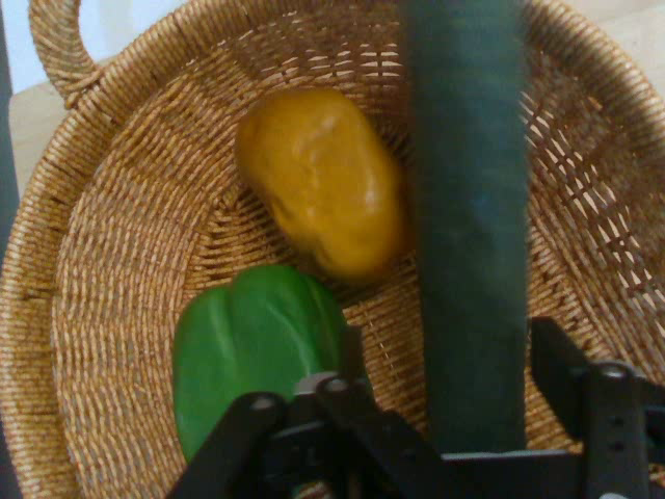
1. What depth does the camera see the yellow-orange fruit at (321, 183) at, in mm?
228 mm
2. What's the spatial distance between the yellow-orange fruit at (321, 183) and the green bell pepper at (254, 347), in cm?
6.4 cm
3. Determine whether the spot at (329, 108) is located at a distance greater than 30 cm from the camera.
No
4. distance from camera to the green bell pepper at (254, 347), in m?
0.224 m
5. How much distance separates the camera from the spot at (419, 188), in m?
0.182 m
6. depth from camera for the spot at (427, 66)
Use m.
0.171 m
